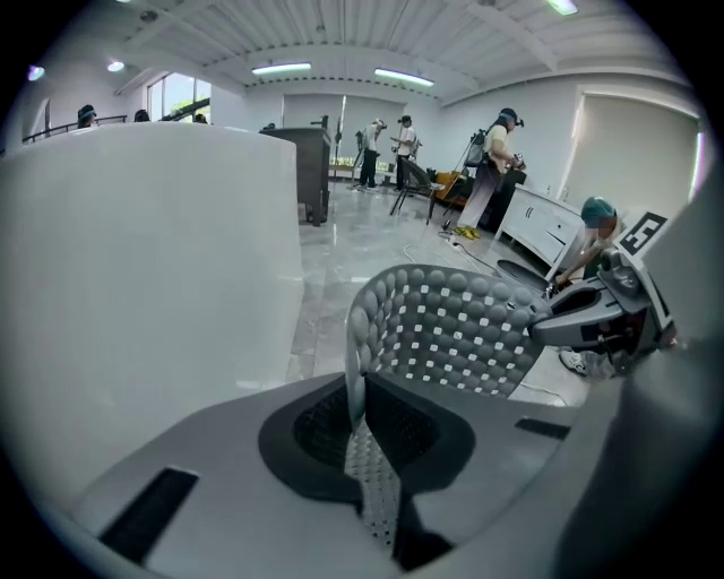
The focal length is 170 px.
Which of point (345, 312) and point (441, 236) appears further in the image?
point (441, 236)

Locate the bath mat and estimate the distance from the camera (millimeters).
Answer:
(454, 327), 179 millimeters

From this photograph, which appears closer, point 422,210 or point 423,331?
point 423,331

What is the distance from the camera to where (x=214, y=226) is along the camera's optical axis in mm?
158

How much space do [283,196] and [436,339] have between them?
17.94 inches

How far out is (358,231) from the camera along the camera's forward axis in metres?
1.372

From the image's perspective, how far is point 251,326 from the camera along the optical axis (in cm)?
27.3

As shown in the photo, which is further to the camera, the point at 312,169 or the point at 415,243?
the point at 415,243

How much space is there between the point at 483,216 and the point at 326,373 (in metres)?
2.983

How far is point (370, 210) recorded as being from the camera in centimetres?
193.4

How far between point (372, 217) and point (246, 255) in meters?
1.661

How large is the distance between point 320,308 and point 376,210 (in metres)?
1.666

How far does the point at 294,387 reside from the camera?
0.279ft

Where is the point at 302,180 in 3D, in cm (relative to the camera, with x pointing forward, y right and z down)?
(111.9, -40.9, -80.4)

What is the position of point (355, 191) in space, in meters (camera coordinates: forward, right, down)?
(2.952, -0.038, -1.810)

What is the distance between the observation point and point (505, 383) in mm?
150

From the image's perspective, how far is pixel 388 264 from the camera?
102.3cm

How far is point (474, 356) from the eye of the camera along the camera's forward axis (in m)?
0.170
